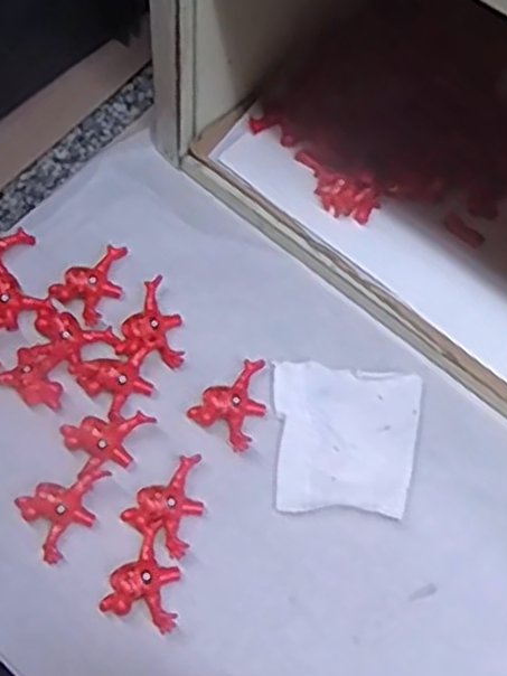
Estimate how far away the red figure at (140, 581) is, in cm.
38.2
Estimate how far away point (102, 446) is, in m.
0.409
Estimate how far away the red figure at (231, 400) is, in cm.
42.5
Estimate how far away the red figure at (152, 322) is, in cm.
44.3
